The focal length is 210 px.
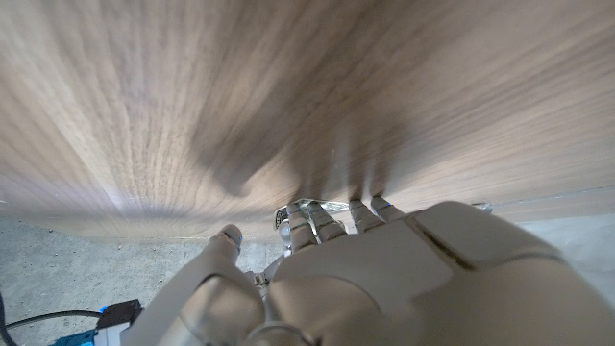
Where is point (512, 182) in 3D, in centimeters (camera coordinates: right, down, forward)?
(18.4, 0.3, 18.8)

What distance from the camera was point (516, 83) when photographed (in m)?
0.07

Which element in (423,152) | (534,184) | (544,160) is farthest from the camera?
(534,184)

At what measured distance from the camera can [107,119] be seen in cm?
8.1

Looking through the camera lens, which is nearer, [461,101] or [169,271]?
[461,101]

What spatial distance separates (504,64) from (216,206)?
0.761 feet

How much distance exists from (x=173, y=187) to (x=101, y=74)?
0.12 metres

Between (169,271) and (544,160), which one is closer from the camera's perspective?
(544,160)

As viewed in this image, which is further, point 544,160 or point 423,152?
point 544,160

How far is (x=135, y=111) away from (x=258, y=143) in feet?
0.15

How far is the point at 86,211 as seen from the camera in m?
0.24

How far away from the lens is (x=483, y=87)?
0.07 m

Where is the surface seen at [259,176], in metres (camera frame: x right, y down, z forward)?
(-0.029, -0.001, 0.145)

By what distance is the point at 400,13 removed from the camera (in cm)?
4.8

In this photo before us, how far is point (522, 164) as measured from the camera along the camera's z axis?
0.15m

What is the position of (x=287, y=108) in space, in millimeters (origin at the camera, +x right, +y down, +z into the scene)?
(-5, -24, 78)

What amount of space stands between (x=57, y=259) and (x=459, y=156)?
3.079ft

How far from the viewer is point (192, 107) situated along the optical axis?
0.08 m

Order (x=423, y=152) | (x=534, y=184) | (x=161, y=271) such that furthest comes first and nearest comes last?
1. (x=161, y=271)
2. (x=534, y=184)
3. (x=423, y=152)

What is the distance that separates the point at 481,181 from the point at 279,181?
0.17m

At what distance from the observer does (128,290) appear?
2.159 ft

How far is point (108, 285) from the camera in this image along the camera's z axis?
2.088 ft
